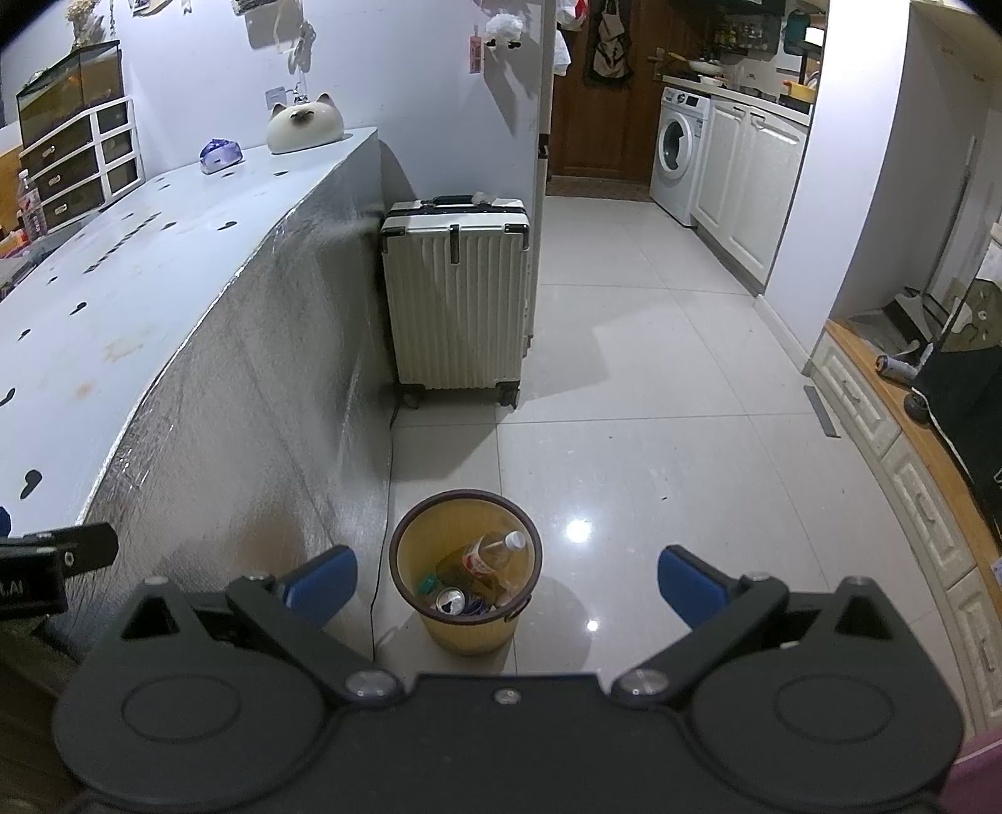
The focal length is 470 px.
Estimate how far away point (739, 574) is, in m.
0.976
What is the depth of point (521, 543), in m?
0.777
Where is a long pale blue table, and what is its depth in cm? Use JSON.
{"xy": [126, 288], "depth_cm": 37.6}
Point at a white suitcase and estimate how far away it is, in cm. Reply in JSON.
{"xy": [461, 301], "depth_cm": 109.4}
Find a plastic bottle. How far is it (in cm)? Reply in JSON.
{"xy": [492, 551], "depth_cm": 80.0}
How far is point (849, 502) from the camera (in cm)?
111.2
